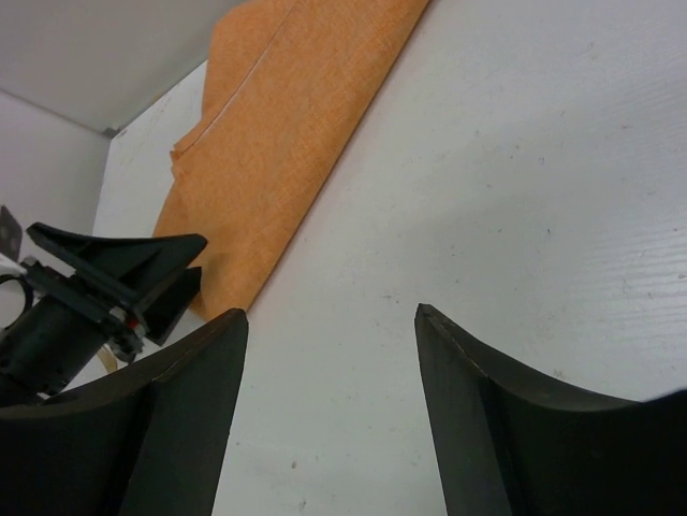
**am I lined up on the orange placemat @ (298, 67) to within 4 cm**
nope

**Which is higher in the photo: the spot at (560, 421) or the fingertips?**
the fingertips

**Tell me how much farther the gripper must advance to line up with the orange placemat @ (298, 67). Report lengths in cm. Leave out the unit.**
32.3

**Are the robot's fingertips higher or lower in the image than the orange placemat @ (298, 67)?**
lower

